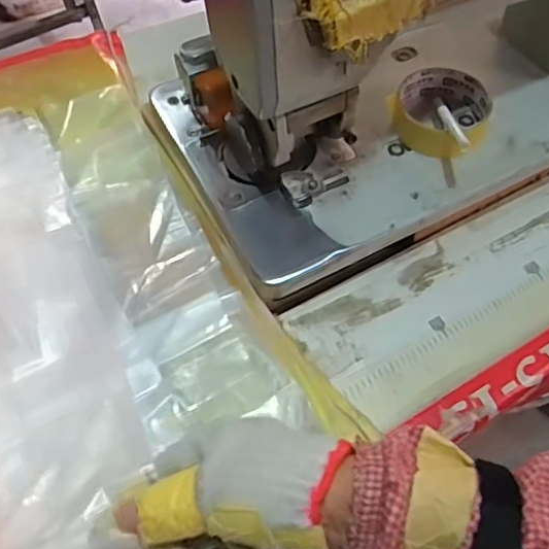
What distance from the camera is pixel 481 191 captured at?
19.41 inches

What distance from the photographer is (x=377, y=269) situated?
0.493 m

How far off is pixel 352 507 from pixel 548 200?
358 millimetres

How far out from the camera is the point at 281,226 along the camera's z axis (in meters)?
0.465

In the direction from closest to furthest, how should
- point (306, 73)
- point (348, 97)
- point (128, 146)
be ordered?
point (306, 73)
point (348, 97)
point (128, 146)

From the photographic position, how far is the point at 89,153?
516mm

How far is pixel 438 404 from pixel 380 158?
0.200 meters

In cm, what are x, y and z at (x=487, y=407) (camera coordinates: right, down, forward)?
(15.2, 9.4, 42.6)

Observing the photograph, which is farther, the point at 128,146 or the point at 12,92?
the point at 12,92

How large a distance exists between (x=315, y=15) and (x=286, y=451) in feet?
0.772

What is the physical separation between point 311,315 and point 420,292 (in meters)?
0.091

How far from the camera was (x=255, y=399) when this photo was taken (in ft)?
1.345

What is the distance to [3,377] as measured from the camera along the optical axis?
1.262 feet

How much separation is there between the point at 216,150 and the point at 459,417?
0.930ft

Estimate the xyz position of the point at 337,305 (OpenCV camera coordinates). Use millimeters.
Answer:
(50, 23, 477)

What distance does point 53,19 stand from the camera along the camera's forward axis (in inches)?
66.84

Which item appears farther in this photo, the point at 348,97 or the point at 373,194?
the point at 373,194

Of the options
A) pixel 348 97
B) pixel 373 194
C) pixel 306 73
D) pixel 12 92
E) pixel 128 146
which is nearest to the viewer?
pixel 306 73

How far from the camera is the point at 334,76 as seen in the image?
0.390 meters

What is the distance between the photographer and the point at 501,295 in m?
0.483

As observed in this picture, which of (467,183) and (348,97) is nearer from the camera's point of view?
(348,97)

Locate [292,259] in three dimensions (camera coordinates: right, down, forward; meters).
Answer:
(0.014, -0.012, 0.454)

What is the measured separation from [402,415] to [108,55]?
463mm
